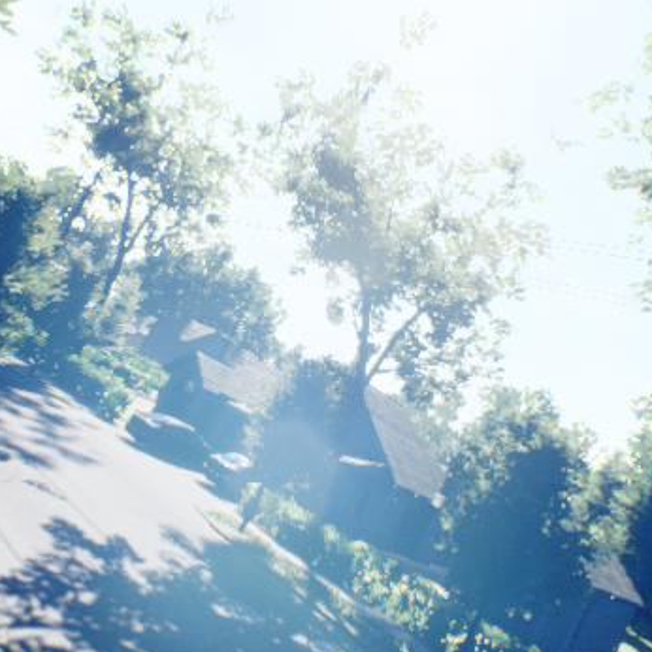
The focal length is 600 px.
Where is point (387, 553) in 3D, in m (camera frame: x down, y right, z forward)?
(11.95, 3.19, 31.12)

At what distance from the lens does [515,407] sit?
51.7 ft

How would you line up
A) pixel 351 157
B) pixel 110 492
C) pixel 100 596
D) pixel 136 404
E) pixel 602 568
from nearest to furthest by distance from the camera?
pixel 100 596 < pixel 110 492 < pixel 351 157 < pixel 602 568 < pixel 136 404

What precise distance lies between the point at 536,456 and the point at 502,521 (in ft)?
5.90

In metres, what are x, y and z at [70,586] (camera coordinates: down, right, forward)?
(4.38, -4.27, 9.91)

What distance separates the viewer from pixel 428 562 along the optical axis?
34.0 m

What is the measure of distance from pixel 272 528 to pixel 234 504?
2.24 meters

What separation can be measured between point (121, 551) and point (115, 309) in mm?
58739

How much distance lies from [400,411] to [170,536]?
77.8 feet

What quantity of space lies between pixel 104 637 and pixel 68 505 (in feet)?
19.3

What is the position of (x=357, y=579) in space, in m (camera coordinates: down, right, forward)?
(8.64, 1.05, 20.15)

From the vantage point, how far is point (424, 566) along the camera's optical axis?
3311 cm

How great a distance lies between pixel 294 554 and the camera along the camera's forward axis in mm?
19928

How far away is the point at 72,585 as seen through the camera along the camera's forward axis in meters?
10.0

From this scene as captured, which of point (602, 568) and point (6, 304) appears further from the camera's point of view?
point (602, 568)

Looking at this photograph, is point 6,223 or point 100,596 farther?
point 6,223

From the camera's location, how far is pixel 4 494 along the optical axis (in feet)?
41.6

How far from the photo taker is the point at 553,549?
44.0 feet

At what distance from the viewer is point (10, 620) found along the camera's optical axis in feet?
26.4

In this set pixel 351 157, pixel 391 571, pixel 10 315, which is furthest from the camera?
pixel 351 157

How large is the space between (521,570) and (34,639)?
34.3 feet

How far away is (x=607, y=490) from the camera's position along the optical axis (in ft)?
213
